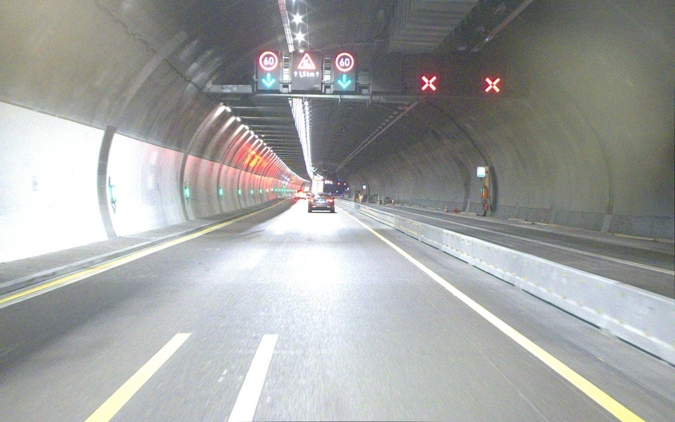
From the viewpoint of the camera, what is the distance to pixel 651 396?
9026 mm

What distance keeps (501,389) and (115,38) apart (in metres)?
19.5

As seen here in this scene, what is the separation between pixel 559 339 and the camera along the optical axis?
12483 mm

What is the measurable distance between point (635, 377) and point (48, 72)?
1668cm

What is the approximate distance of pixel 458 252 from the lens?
29.3 meters

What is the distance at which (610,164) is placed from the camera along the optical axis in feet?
149

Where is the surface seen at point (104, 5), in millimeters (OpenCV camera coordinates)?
(-4654, -4019, 24274)

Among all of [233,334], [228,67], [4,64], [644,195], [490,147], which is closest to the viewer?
[233,334]

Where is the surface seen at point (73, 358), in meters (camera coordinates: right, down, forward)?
(-2.33, 1.34, 10.74)

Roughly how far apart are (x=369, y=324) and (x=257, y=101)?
40112 millimetres

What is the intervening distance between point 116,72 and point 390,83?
1751cm

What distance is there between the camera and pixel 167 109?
40131 millimetres

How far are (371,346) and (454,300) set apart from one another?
535 cm

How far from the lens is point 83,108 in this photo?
28.5 m

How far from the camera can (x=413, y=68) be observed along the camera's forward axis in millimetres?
45541

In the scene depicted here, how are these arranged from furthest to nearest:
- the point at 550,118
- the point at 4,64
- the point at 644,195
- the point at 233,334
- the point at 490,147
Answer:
1. the point at 490,147
2. the point at 550,118
3. the point at 644,195
4. the point at 4,64
5. the point at 233,334

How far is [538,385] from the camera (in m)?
9.61

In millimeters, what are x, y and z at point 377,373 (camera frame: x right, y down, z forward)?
(352, 1389, 10063)

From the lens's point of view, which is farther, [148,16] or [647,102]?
[647,102]

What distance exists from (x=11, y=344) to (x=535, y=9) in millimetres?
27671

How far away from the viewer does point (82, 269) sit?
22122 millimetres

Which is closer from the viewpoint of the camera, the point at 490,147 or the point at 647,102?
the point at 647,102
